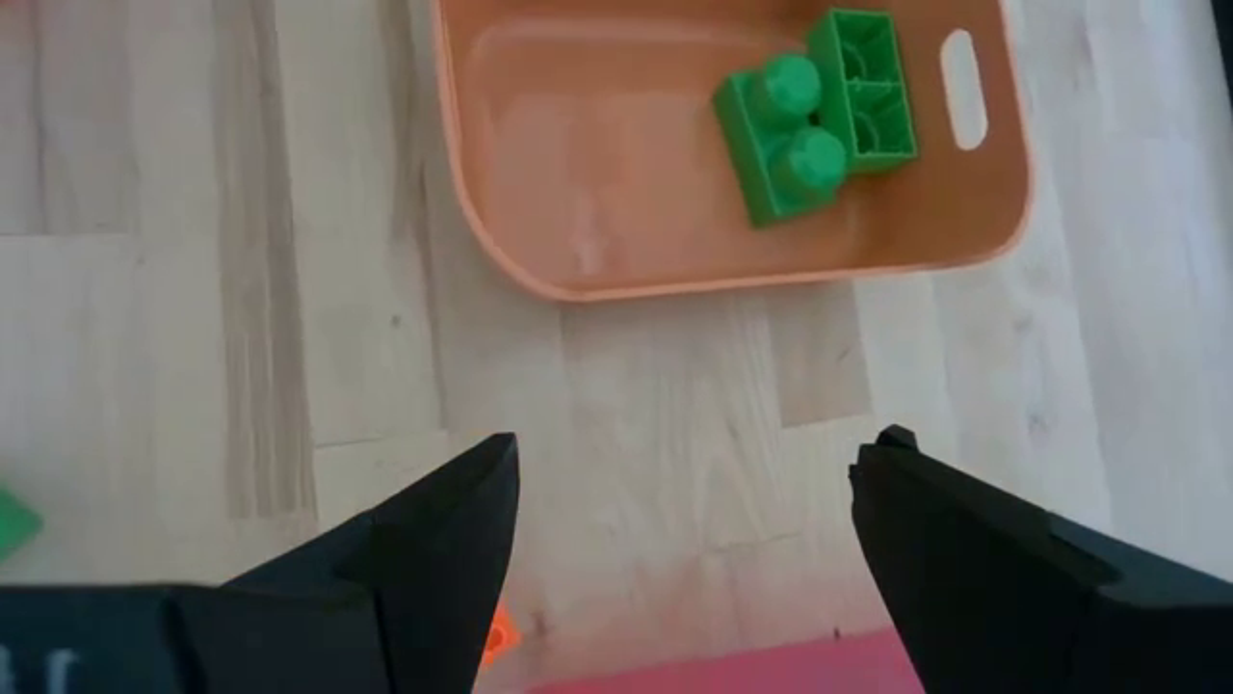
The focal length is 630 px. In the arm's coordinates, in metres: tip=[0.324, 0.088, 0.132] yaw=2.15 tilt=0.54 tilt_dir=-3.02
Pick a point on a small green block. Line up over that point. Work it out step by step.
Small green block: pixel (854, 39)
Going straight down, the gripper lands at: (555, 439)
Error right in the image: about 0.119 m
Error up in the image: about 0.166 m
Image right, in the arm's axes = (cos(yaw), sin(yaw)) = (cos(2.15), sin(2.15)) = (-0.547, 0.837)
Image up, in the arm's axes = (-sin(yaw), cos(yaw)) = (-0.837, -0.547)
Move = error right * image right + error up * image up = 0.119 * (-0.547, 0.837) + 0.166 * (-0.837, -0.547) = (-0.204, 0.009) m
New position = tip + move = (0.324, 0.088) + (-0.204, 0.009) = (0.120, 0.097) m
Length of the move = sqrt((-0.204)^2 + 0.009^2) = 0.204 m
Already lined up (within 0.02 m)? 0.204 >= 0.02, so no
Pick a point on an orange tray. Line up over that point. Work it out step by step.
Orange tray: pixel (575, 78)
Going straight down, the gripper lands at: (555, 439)
Error right in the image: about 0.005 m
Error up in the image: about 0.147 m
Image right, in the arm's axes = (cos(yaw), sin(yaw)) = (cos(2.15), sin(2.15)) = (-0.547, 0.837)
Image up, in the arm's axes = (-sin(yaw), cos(yaw)) = (-0.837, -0.547)
Move = error right * image right + error up * image up = 0.005 * (-0.547, 0.837) + 0.147 * (-0.837, -0.547) = (-0.126, -0.076) m
New position = tip + move = (0.324, 0.088) + (-0.126, -0.076) = (0.198, 0.012) m
Length of the move = sqrt((-0.126)^2 + (-0.076)^2) = 0.147 m
Already lined up (within 0.02 m)? 0.147 >= 0.02, so no
